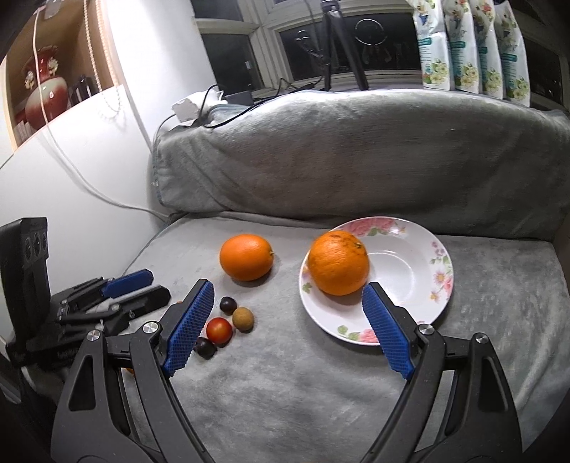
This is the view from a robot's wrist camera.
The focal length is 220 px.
- the spot at column 415, row 58 depth value: 61.0 cm.
- the spot at column 316, row 319 distance from the spot at column 451, row 313: 15.3 cm.
- the spot at column 290, row 290 depth from viewpoint: 27.1 cm.
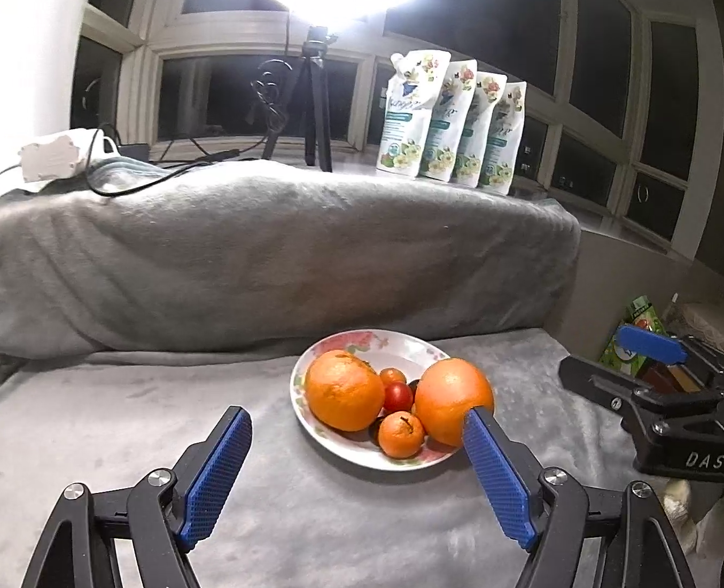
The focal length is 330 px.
- the spot at column 583, row 212 depth value: 145.1 cm.
- the spot at column 583, row 212 distance from the spot at column 392, row 252: 166.4 cm.
- the spot at column 329, row 502 depth from viewpoint: 21.2 cm.
